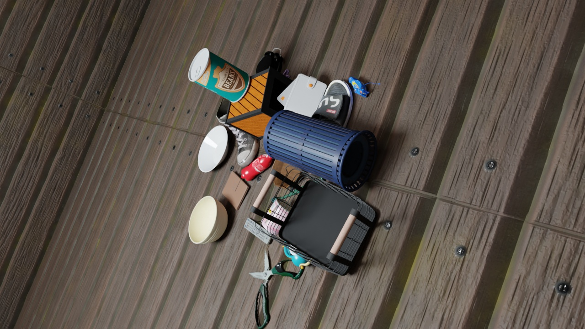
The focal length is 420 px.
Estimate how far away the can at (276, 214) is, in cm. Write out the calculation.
Edges: (283, 207), (268, 232)
Actual size ≈ 7.8 cm
Size in pixels = sqrt((283 - 268)^2 + (232 - 207)^2) = 29 px
Depth = focal length * actual size / size in pixels = 420 * 7.8 / 29 = 113.0 cm
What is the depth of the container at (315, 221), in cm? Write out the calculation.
Edges: (258, 192), (364, 245)
Actual size ≈ 25.9 cm
Size in pixels = sqrt((364 - 258)^2 + (245 - 192)^2) = 119 px
Depth = focal length * actual size / size in pixels = 420 * 25.9 / 119 = 91.4 cm
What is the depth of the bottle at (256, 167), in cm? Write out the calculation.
Edges: (242, 178), (270, 156)
Actual size ≈ 10.7 cm
Size in pixels = sqrt((270 - 242)^2 + (178 - 156)^2) = 36 px
Depth = focal length * actual size / size in pixels = 420 * 10.7 / 36 = 124.8 cm
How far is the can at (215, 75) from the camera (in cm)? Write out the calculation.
Edges: (192, 61), (247, 89)
Actual size ≈ 18.0 cm
Size in pixels = sqrt((247 - 192)^2 + (89 - 61)^2) = 62 px
Depth = focal length * actual size / size in pixels = 420 * 18.0 / 62 = 121.9 cm
